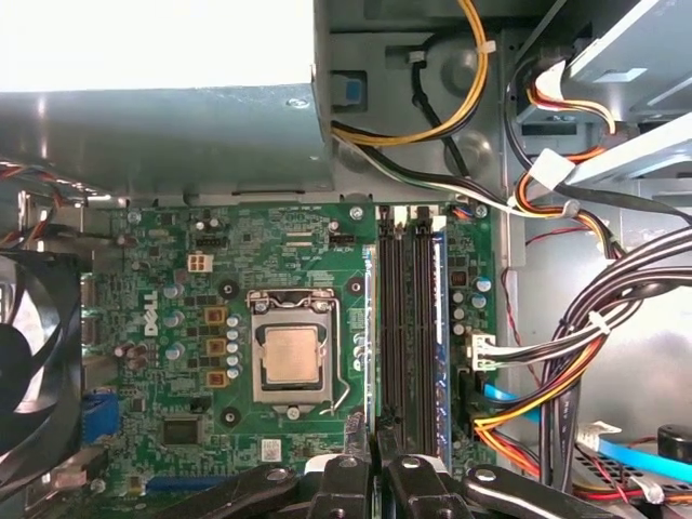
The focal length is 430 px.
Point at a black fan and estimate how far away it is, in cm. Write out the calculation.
Location: (39, 283)
Edge pixels: (40, 253), (40, 475)
Apparent span = 475 − 253 = 222 px
True span ≈ 9.3 cm
Distance from the camera = focal length × true span / apparent span = 430 × 9.3 / 222 = 18.0 cm
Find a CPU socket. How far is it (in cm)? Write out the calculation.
Location: (294, 337)
Edge pixels: (292, 289), (295, 405)
Apparent span = √((295 − 292)² + (405 − 289)²) = 116 px
True span ≈ 6.8 cm
Distance from the camera = focal length × true span / apparent span = 430 × 6.8 / 116 = 25.2 cm
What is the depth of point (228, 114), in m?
0.134
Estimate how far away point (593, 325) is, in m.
0.198
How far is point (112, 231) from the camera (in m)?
0.256
